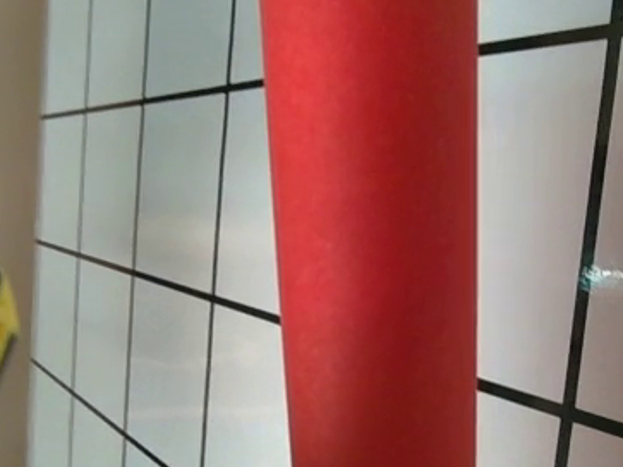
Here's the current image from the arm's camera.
| nearer of the surface at [261, 352] and the surface at [515, 387] | the surface at [515, 387] |
| distant one of the surface at [162, 163], the surface at [79, 42] | the surface at [79, 42] |
| more remote of the surface at [110, 342] and the surface at [565, 55] | the surface at [110, 342] |
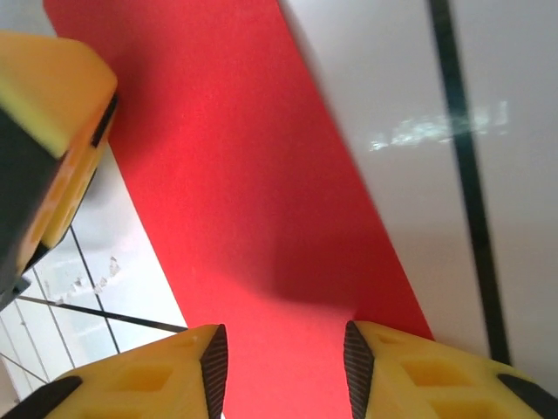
| nearer of the surface at [413, 307] and the surface at [94, 293] | the surface at [413, 307] |
| distant one of the surface at [200, 265], the surface at [333, 112] | the surface at [200, 265] |
| more remote of the surface at [442, 98] and the surface at [236, 233] | the surface at [236, 233] |
